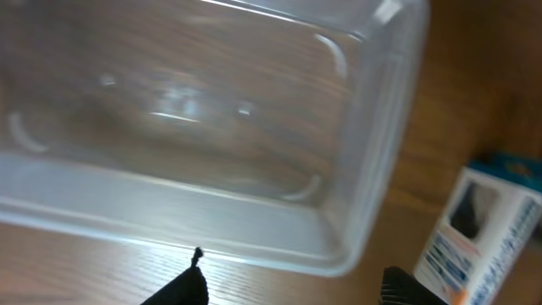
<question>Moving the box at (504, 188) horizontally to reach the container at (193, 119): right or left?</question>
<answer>left</answer>
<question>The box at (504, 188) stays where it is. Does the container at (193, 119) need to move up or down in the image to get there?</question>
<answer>down</answer>
